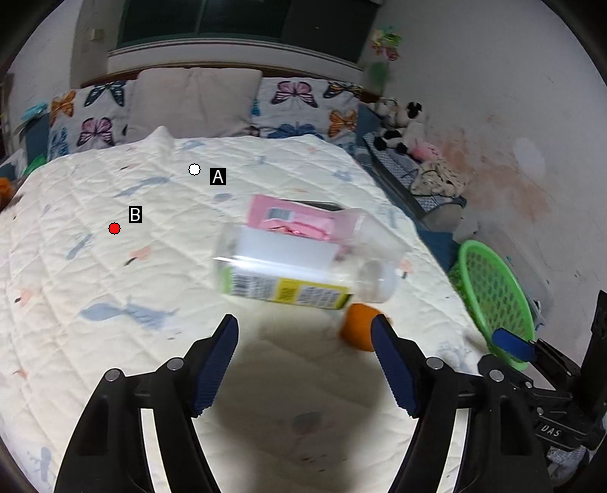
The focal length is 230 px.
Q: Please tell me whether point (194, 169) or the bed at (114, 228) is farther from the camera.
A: point (194, 169)
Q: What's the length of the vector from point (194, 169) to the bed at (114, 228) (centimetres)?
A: 15.8 cm
